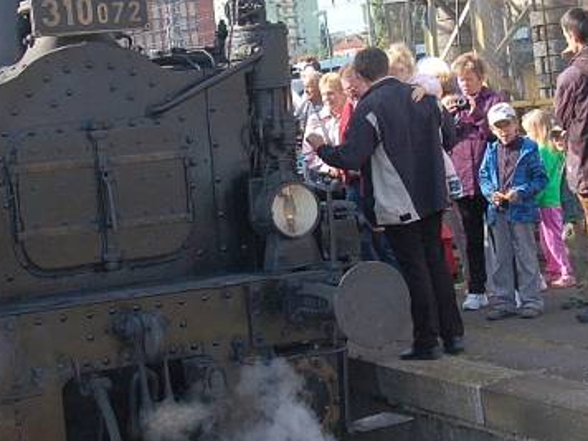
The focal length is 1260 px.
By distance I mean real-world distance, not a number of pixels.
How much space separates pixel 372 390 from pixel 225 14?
1.99m

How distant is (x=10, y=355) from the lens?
180 inches

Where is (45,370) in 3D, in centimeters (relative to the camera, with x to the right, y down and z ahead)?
(-95, 57, 484)

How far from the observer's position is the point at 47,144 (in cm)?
515

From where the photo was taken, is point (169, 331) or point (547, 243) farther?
point (547, 243)

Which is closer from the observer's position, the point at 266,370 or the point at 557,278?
the point at 266,370

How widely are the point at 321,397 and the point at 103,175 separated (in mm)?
1371

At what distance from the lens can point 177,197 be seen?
17.9 feet

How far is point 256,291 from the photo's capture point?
209 inches

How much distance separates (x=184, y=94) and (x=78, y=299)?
3.36 feet

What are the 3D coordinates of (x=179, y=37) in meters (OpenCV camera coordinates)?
(-3.36, -5.36, 36.56)

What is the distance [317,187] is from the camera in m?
5.76

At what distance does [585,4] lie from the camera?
11084 mm

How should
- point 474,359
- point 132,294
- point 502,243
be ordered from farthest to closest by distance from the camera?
point 502,243
point 474,359
point 132,294

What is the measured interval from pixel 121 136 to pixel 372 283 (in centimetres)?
122

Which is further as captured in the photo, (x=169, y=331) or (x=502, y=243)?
(x=502, y=243)

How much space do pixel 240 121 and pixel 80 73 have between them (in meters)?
0.79

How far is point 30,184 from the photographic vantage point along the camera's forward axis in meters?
5.10

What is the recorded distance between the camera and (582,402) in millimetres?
4992

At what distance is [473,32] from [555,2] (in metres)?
1.23

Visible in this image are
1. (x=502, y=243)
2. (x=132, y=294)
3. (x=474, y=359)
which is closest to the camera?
(x=132, y=294)

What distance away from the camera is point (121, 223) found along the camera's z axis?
5.28 metres

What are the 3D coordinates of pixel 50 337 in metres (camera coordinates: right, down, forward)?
(-0.94, 0.45, 4.87)
